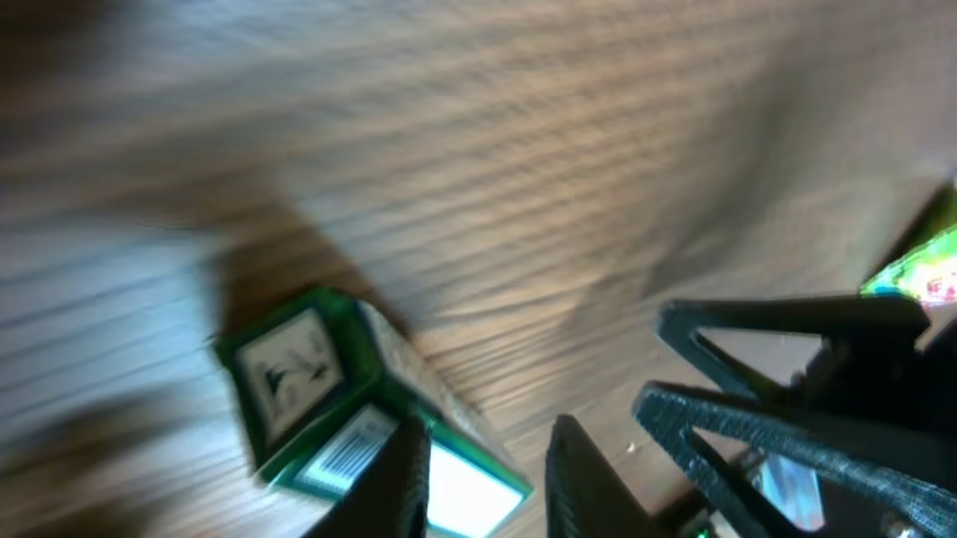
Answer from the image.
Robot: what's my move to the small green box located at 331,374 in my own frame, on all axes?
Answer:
left: 27 millimetres, up: 15 millimetres, forward: 1 millimetre
